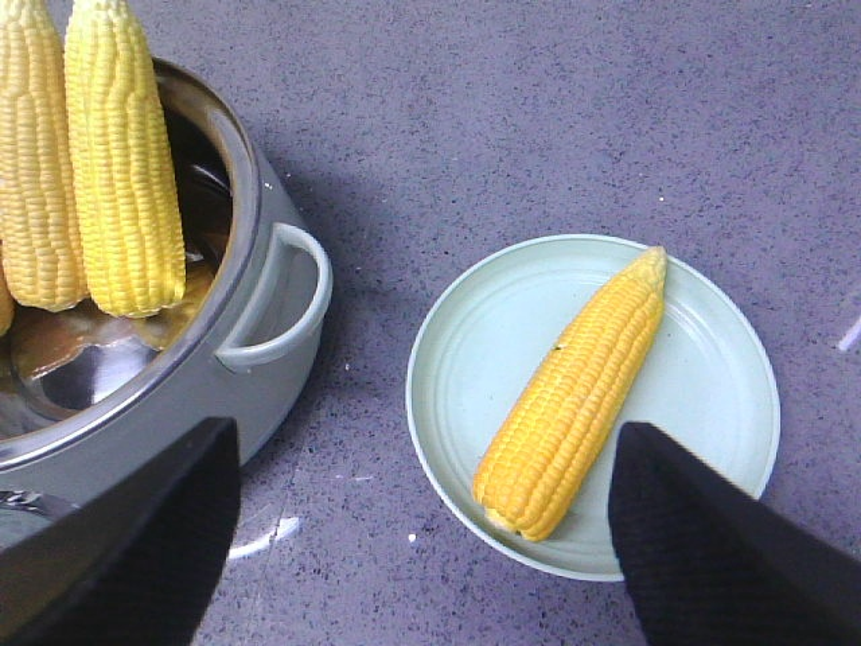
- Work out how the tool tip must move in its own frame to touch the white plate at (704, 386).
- Go 15.2 cm to the right, 10.8 cm down and 22.9 cm forward.
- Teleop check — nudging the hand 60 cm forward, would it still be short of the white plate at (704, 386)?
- nope
